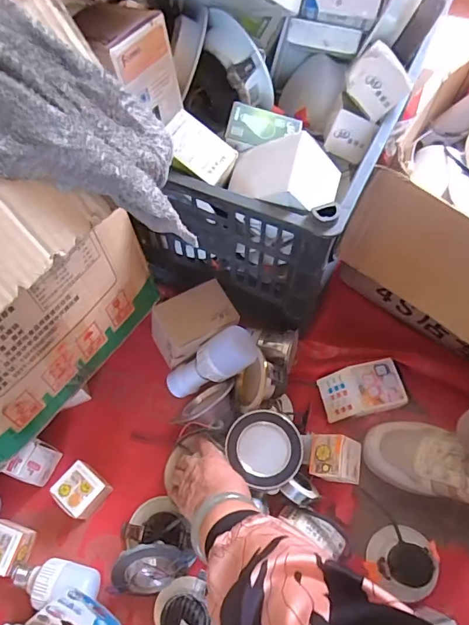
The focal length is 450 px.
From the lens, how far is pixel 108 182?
345mm

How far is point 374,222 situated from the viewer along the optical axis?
54.6cm

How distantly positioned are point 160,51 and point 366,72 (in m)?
0.23

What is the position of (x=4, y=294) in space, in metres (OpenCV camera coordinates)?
(-0.167, -0.013, 0.318)

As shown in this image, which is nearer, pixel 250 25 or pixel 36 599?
pixel 36 599

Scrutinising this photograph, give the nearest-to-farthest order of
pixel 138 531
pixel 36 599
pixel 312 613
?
pixel 312 613
pixel 36 599
pixel 138 531

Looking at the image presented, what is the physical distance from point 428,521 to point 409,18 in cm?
61.7

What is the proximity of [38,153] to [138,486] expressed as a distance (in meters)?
0.45

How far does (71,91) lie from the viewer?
33.5 centimetres

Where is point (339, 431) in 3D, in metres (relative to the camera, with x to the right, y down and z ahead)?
(0.147, 0.168, 0.625)

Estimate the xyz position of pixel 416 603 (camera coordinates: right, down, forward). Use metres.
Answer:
(0.223, 0.357, 0.535)

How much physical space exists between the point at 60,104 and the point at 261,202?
220 mm

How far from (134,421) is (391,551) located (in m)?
0.39

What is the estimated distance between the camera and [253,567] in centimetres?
31.5

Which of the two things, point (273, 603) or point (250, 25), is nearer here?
point (273, 603)

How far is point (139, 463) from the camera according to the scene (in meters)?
0.62

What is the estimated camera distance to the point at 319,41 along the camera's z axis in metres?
0.59

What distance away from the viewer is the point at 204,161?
0.50 metres

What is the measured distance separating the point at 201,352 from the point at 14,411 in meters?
0.24

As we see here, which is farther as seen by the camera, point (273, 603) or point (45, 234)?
point (45, 234)

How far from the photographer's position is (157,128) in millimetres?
383

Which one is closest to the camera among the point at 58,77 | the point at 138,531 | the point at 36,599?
the point at 58,77

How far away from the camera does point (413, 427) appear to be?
2.000ft
